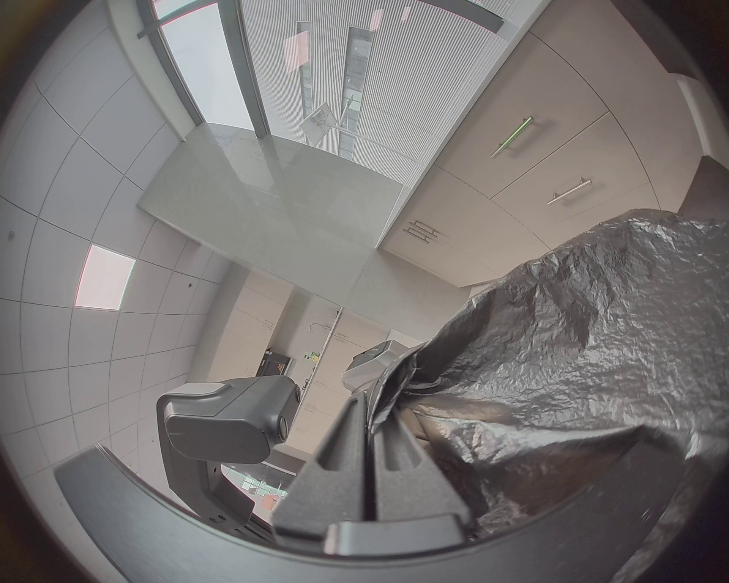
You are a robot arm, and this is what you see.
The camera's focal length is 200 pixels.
**Question:** Estimate the distance from the camera to the point at <477, 278>.
**Answer:** About 3.6 feet.

**Question:** Which is farther away in this picture, the point at <359, 219> or the point at <264, 327>?
**Answer:** The point at <264, 327>.

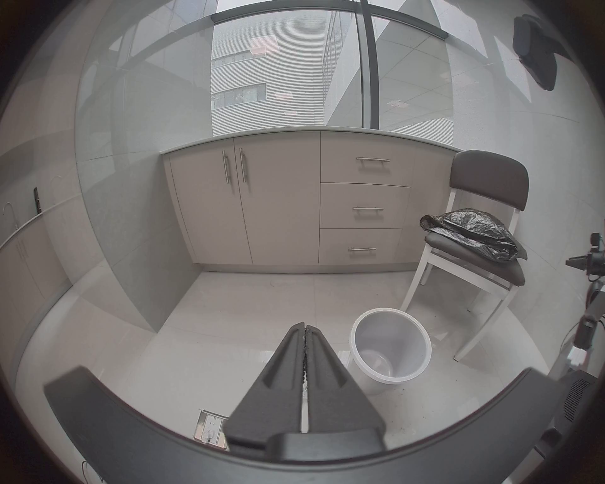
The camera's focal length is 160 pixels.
**Question:** Estimate the distance from the camera to the point at <435, 320>.
**Answer:** About 2.1 feet.

